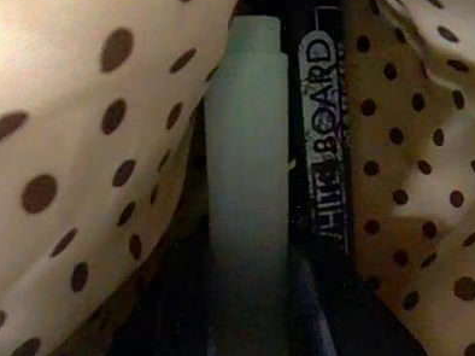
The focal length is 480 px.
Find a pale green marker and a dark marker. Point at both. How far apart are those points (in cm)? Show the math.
Pale green marker: pixel (251, 227), depth ≈ 8.5 cm
Dark marker: pixel (322, 130), depth ≈ 10.3 cm
Gap in the image plane ≈ 2.6 cm
Depth gap = 10.3 − 8.5 = 1.8 cm
Straight-line distance = √(gap in the image plane² + depth gap²) = √(2.6² + 1.8²) = 3.2 cm
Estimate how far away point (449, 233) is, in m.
0.094
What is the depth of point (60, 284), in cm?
6.6
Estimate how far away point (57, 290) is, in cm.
6.6
